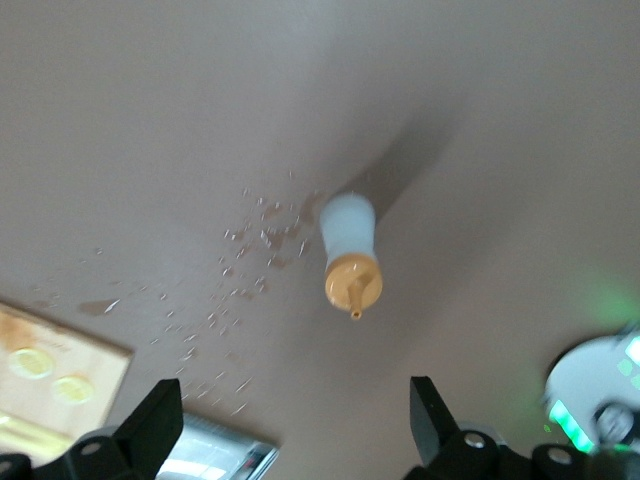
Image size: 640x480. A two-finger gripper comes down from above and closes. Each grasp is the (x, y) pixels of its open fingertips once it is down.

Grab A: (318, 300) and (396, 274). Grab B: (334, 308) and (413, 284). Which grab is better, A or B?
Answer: A

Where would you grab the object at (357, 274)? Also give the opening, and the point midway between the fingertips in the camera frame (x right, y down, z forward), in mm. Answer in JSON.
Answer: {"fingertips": [[313, 278], [392, 271]], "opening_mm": 74, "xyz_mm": [29, 31, 364]}

